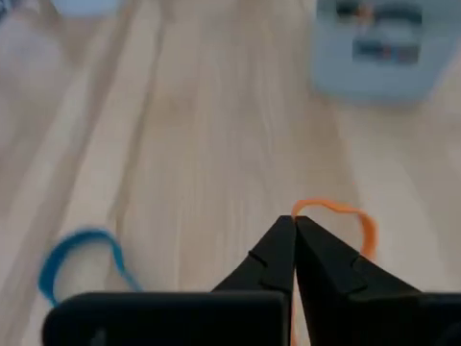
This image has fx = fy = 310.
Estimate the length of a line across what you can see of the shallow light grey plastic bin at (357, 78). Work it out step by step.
Real span ≈ 12.2 cm
Edges: (312, 51), (456, 51)
Apparent span = 456 - 312 = 144 px
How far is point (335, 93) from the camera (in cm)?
31.9
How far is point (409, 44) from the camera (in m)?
0.261
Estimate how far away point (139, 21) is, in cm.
42.0
